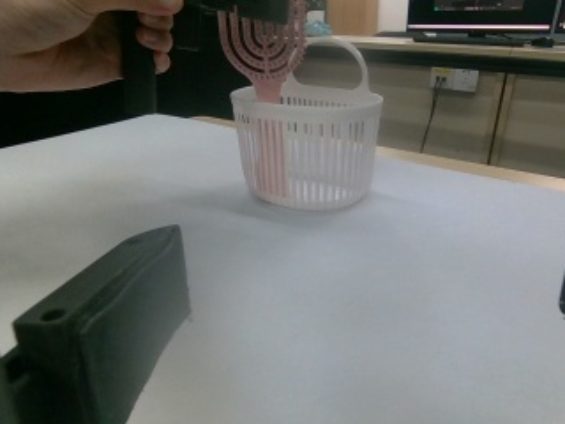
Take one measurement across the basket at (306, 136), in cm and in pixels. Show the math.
Real size: about 12.7 cm
Edges: (239, 136), (380, 114)
Size in the image = sqrt((380 - 239)^2 + (136 - 114)^2) = 143 px
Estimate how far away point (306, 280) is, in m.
0.257
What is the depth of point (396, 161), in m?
0.459
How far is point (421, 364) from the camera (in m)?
0.196
